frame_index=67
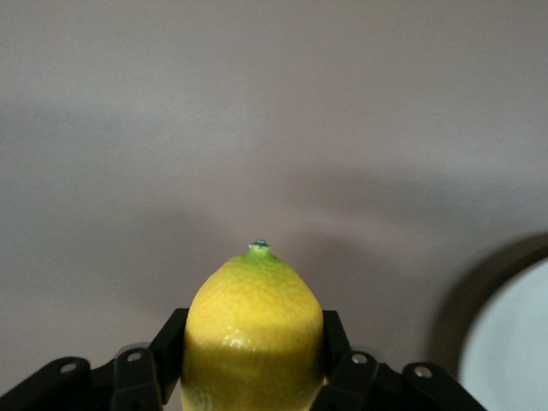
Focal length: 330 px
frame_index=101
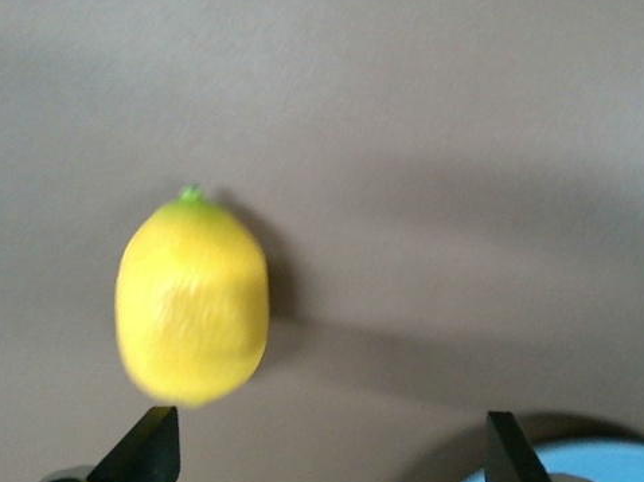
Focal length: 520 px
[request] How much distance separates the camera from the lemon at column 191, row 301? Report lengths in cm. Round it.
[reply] 20cm
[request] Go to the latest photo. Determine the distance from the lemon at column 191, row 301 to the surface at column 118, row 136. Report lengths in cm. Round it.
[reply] 10cm
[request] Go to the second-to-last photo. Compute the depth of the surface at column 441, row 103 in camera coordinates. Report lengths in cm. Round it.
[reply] 23cm
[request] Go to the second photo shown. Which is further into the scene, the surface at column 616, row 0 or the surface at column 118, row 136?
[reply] the surface at column 118, row 136
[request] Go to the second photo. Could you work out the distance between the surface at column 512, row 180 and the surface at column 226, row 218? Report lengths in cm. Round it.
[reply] 13cm
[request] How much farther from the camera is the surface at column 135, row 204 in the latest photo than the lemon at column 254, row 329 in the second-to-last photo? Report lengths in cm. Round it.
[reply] 14cm
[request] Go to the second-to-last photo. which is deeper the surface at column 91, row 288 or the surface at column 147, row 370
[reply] the surface at column 91, row 288
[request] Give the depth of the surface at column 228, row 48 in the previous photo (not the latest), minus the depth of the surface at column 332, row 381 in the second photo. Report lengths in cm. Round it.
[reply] -4cm
